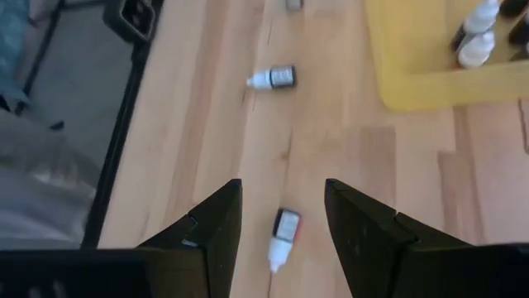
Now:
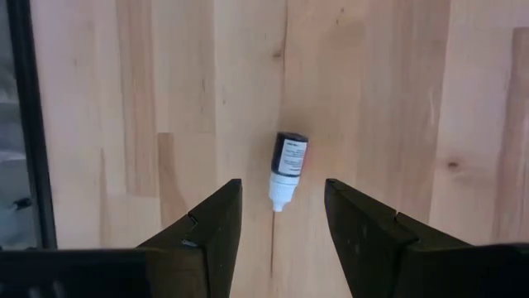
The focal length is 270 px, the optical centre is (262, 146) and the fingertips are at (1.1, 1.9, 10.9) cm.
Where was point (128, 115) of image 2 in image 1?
[174, 188]
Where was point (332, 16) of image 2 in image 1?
[321, 136]
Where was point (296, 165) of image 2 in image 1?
[290, 232]
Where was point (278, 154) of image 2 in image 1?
[277, 223]
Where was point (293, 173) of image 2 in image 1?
[288, 238]
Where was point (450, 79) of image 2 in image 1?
[401, 179]
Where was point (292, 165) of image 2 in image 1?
[287, 231]
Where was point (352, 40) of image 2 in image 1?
[334, 151]
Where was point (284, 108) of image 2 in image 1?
[285, 191]
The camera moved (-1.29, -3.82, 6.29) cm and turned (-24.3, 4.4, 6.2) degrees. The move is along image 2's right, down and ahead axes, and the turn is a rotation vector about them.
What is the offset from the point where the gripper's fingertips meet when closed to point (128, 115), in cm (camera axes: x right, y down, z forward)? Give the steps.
Match in image 1: (174, 188)
Lens distortion: small
Corrected for the turn = (174, 188) rotated by (24.3, -4.4, -6.2) degrees = (147, 82)
Parallax in y = 82 - 115 = -33 px
Pixels from centre = 82 - 146 = -64 px
Depth = (focal length * move down - pixels from centre * move ahead) / parallax = (270 * (-3.82) - (-64) * 6.29) / (-33) = (-1031.4 - (-402.56)) / (-33) = -628.84 / (-33) = 19.1 cm
Right of the camera = (x - centre x) * depth / focal length = (128 - 262) * 19.1 / 270 = -9.5 cm
Down from the camera = (y - centre y) * depth / focal length = (115 - 146) * 19.1 / 270 = -2.2 cm
Offset = (right, down, depth) - fingertips = (-9.5, -2.2, 19.1) - (1.1, 1.9, 10.9) = (-10.6, -4.1, 8.2) cm
Between the fingers? no
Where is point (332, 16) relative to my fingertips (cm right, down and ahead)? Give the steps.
Match in image 1: (321, 136)
Lens distortion: small
Corrected for the turn = (321, 136) rotated by (24.3, -4.4, -6.2) degrees = (297, 7)
Parallax in x = 297 - 332 = -35 px
Pixels from centre = 297 - 262 = 35 px
Depth = (focal length * move right - pixels from centre * move ahead) / parallax = (270 * (-1.29) - 35 * 6.29) / (-35) = (-348.3 - 220.15) / (-35) = -568.45 / (-35) = 16.2 cm
Right of the camera = (x - centre x) * depth / focal length = (332 - 262) * 16.2 / 270 = 4.2 cm
Down from the camera = (y - centre y) * depth / focal length = (16 - 146) * 16.2 / 270 = -7.8 cm
Offset = (right, down, depth) - fingertips = (4.2, -7.8, 16.2) - (1.1, 1.9, 10.9) = (3.1, -9.7, 5.3) cm
Between the fingers? no
